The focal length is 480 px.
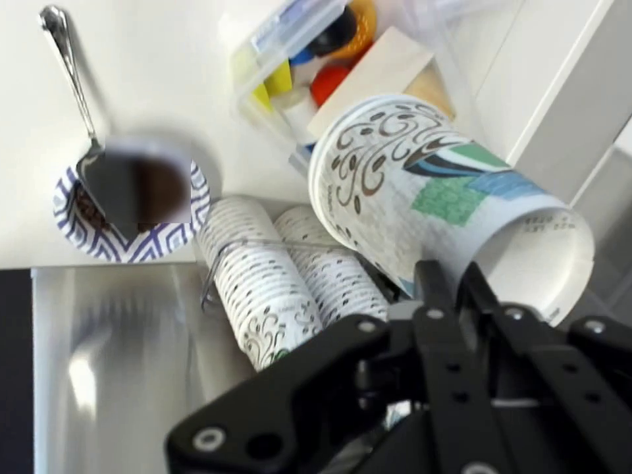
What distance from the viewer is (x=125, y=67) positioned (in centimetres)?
47.4

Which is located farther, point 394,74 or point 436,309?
point 394,74

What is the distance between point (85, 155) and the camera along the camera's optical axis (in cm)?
47.6

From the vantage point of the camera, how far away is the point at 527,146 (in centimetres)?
67.2

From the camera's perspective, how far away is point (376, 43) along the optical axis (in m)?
0.48

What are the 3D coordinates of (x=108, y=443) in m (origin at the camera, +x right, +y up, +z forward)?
(-0.183, -0.183, 0.445)

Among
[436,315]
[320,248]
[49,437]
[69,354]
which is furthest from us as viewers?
[320,248]

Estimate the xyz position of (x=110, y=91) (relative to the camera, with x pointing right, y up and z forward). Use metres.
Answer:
(-0.196, 0.140, 0.483)

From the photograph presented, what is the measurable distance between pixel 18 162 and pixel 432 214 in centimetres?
46.4

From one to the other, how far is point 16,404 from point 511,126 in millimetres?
650

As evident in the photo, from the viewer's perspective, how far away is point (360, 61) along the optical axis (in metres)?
0.49

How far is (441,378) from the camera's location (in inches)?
3.61

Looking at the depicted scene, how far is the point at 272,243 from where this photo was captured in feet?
1.80

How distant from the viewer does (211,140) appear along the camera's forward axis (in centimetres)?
55.4

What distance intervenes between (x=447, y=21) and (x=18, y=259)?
547 millimetres

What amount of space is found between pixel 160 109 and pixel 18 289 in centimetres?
24.4

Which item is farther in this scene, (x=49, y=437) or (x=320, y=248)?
(x=320, y=248)

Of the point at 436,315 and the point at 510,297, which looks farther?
the point at 510,297

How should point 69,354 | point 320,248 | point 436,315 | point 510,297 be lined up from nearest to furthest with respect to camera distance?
point 436,315, point 510,297, point 69,354, point 320,248

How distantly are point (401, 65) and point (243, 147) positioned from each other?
0.687ft

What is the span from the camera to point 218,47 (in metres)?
0.49

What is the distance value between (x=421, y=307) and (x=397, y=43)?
407mm

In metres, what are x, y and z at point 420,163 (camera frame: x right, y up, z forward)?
(0.041, 0.029, 0.187)
